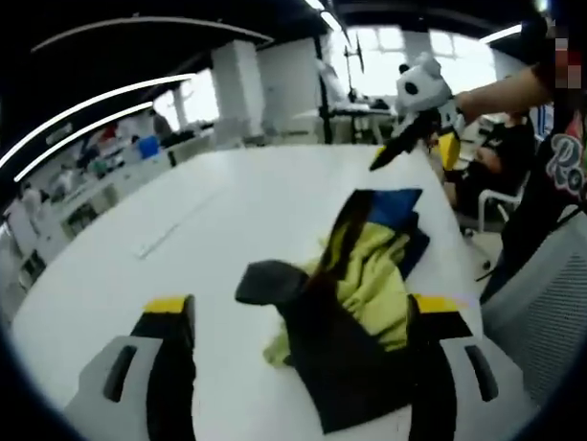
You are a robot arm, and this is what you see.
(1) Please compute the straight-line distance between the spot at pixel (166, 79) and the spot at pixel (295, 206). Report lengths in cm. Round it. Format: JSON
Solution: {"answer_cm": 602}
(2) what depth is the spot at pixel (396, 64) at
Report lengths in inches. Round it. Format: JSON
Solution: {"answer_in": 115}
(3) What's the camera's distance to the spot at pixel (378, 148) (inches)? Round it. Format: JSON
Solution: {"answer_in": 26}
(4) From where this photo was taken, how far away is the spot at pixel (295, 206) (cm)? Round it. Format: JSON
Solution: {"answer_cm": 40}
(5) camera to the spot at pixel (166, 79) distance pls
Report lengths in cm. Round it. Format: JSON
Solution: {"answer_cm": 366}
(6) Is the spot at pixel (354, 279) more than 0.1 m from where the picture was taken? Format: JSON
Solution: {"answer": true}
